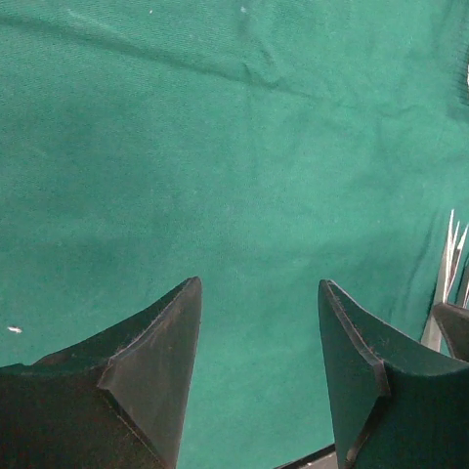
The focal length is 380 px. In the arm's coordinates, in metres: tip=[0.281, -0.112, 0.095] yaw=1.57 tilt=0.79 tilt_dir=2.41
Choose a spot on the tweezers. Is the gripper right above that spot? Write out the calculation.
Tweezers: at (452, 251)
Where the gripper would land: (186, 236)
Offset right in the picture: about 0.262 m
Offset up in the picture: about -0.062 m
Picture right, in the arm's axes = (cos(yaw), sin(yaw)) = (cos(1.57), sin(1.57)) = (0.001, 1.000)
Picture up, in the arm's axes = (-sin(yaw), cos(yaw)) = (-1.000, 0.001)
Move = offset right * picture right + offset up * picture up = 0.262 * (0.001, 1.000) + (-0.062) * (-1.000, 0.001) = (0.062, 0.262) m
Goal = tip + move = (0.281, -0.112) + (0.062, 0.262) = (0.343, 0.150) m
Length of the move = sqrt(0.062^2 + 0.262^2) = 0.269 m
Lined up (within 0.02 m)? 0.269 >= 0.02, so no
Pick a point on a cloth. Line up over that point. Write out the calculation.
Cloth: at (264, 149)
Where the gripper would land: (186, 236)
Offset right in the picture: about 0.049 m
Offset up in the picture: about 0.045 m
Picture right, in the arm's axes = (cos(yaw), sin(yaw)) = (cos(1.57), sin(1.57)) = (0.001, 1.000)
Picture up, in the arm's axes = (-sin(yaw), cos(yaw)) = (-1.000, 0.001)
Move = offset right * picture right + offset up * picture up = 0.049 * (0.001, 1.000) + 0.045 * (-1.000, 0.001) = (-0.045, 0.049) m
Goal = tip + move = (0.281, -0.112) + (-0.045, 0.049) = (0.236, -0.063) m
Length of the move = sqrt((-0.045)^2 + 0.049^2) = 0.067 m
Lined up to begin with (within 0.02 m)? 0.067 >= 0.02, so no
